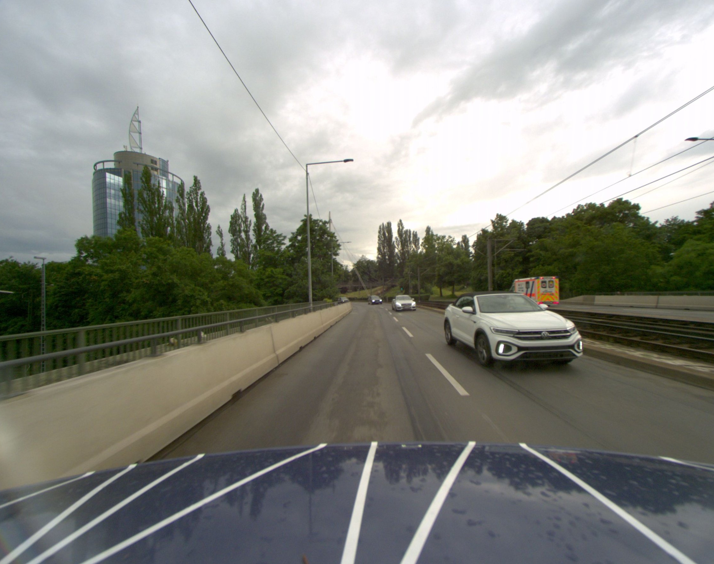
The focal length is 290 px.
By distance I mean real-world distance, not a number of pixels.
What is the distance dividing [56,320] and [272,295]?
1062 inches

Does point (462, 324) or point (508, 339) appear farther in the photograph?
point (462, 324)

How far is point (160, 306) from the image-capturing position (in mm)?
28039

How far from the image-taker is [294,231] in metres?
58.1

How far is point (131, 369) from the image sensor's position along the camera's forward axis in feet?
17.9

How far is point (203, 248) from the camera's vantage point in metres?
66.1

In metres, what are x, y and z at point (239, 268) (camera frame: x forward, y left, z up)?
(31.66, 12.34, 1.34)

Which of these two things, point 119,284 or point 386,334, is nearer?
point 386,334

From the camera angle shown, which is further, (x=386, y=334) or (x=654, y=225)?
(x=654, y=225)

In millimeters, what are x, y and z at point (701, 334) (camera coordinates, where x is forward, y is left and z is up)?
(8805, -11490, -1749)

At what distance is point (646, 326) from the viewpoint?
35.1 feet

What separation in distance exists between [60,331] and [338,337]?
120 ft

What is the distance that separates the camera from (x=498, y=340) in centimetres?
613

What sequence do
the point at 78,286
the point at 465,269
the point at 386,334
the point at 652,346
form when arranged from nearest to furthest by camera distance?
the point at 652,346
the point at 386,334
the point at 78,286
the point at 465,269

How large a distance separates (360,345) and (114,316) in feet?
102

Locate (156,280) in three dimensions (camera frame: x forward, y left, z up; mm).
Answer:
(26832, 17548, 51)

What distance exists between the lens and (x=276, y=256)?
49.3 m

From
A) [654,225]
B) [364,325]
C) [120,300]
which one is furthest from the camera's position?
[654,225]

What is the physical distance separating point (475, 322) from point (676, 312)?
1902 centimetres

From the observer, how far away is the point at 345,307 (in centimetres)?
2249

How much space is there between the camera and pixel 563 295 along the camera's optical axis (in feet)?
74.6

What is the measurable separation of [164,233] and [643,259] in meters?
79.9

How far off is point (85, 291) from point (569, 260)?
5877 centimetres
